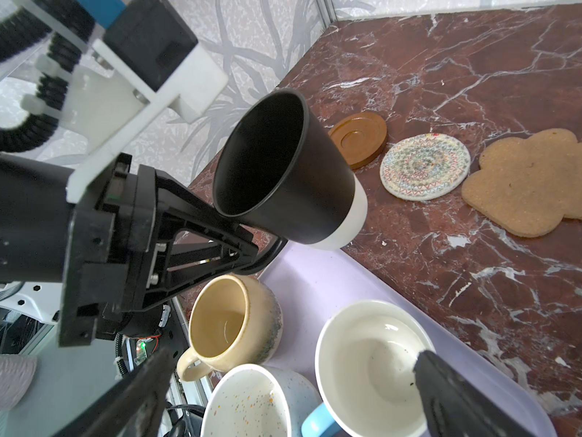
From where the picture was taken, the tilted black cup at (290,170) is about 133 mm away.
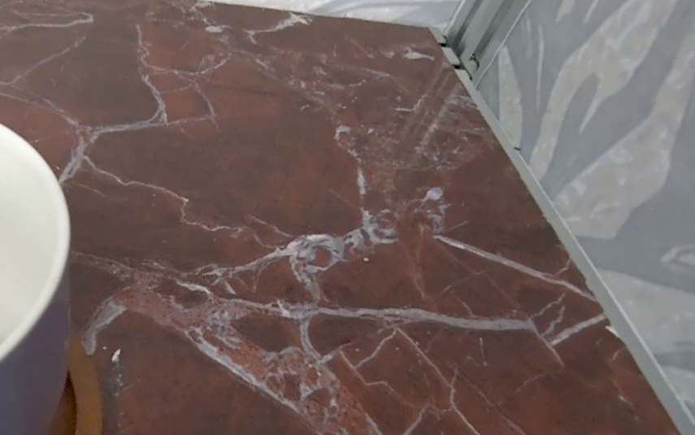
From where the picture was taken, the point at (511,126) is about 514 mm away.
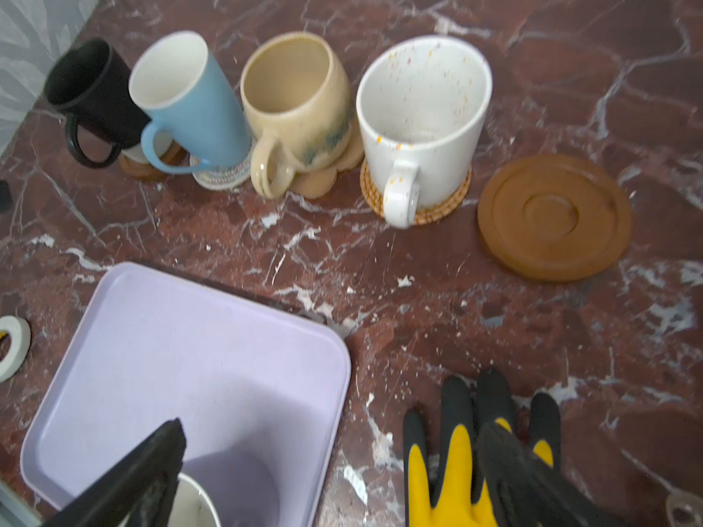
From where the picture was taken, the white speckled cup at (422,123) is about 290 mm away.
